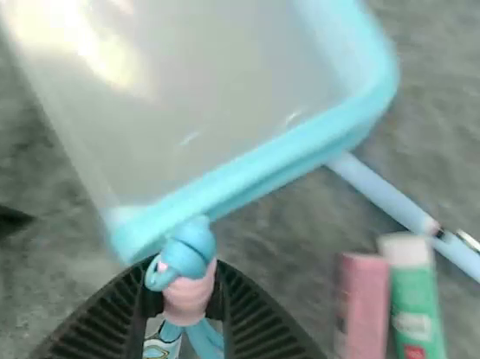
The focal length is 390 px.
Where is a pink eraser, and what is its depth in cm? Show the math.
Pixel: (360, 318)
Endpoints: (342, 321), (388, 323)
Size in pixels = sqrt((388 - 342)**2 + (323 - 321)**2) = 46 px
Actual size ~ 1.9 cm
Depth = focal length * actual size / size in pixels = 390 * 1.9 / 46 = 16.1 cm
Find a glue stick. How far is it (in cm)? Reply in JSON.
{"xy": [419, 325], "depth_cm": 17.1}
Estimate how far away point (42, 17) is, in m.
0.171
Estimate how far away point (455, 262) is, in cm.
18.8
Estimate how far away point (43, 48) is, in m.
0.171
